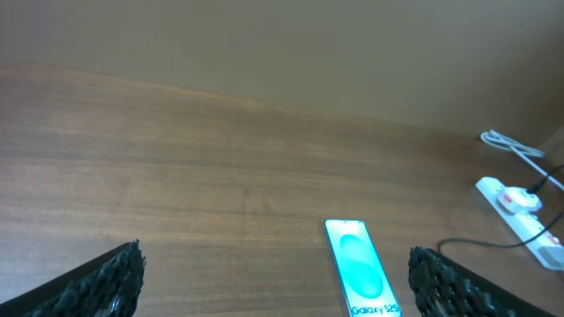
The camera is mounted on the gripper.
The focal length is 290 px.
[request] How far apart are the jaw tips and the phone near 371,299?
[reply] approx. 31.7 centimeters
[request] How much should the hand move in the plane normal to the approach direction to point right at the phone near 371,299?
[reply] 11.2 centimeters right; 24.2 centimeters down
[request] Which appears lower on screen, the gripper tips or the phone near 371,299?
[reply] the phone near 371,299
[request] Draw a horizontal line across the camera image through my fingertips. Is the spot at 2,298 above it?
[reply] no
